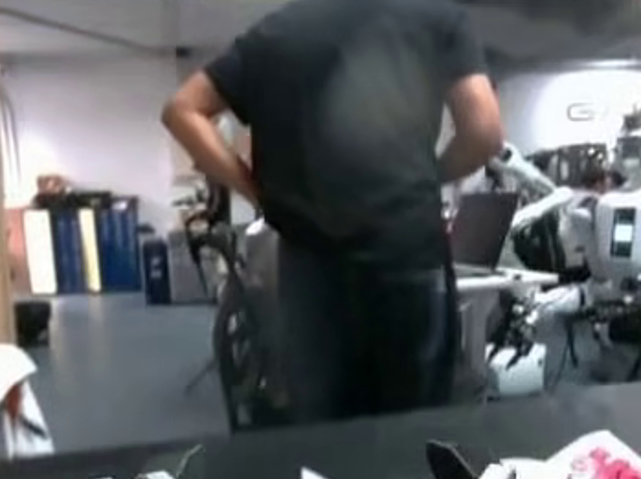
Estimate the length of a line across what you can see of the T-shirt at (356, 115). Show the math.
Real size ≈ 45.4 cm
Endpoints: (217, 87), (437, 132)
Apparent size = √((437 - 217)² + (132 - 87)²) = 225 px
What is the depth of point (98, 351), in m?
4.466
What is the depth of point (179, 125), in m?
1.274
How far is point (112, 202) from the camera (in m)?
6.261
